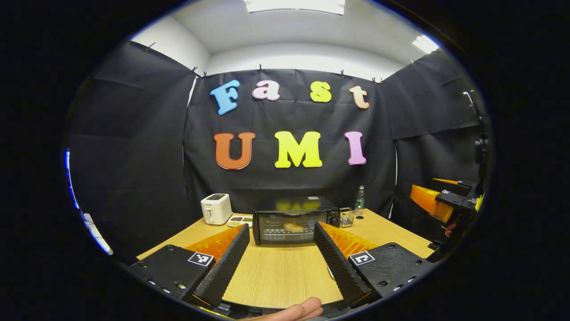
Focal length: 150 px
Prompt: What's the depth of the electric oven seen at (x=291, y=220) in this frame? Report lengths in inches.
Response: around 18.8 inches

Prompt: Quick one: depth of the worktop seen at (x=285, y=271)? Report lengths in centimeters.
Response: around 32.2 centimeters

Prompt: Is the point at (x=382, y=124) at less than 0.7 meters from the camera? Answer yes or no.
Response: no

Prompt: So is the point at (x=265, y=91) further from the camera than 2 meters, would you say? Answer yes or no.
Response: no

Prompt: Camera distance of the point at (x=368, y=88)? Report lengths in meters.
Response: around 0.959 meters

